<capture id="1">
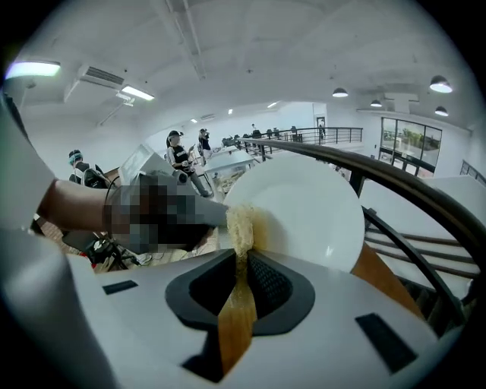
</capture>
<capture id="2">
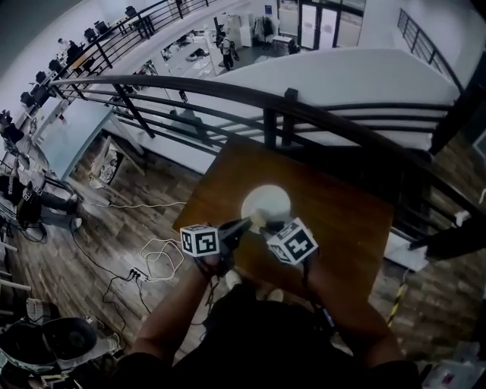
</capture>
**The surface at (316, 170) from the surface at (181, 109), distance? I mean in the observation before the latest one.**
about 5188 millimeters

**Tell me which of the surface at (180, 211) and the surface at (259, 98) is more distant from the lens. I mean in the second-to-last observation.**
the surface at (259, 98)

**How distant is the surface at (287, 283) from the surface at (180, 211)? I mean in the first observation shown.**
about 102 millimeters

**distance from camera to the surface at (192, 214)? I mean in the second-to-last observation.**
about 107 millimeters

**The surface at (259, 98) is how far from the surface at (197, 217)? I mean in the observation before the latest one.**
about 5146 millimeters

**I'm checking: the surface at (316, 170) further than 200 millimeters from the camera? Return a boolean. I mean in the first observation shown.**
false

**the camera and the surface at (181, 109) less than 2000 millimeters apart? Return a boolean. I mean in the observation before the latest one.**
false

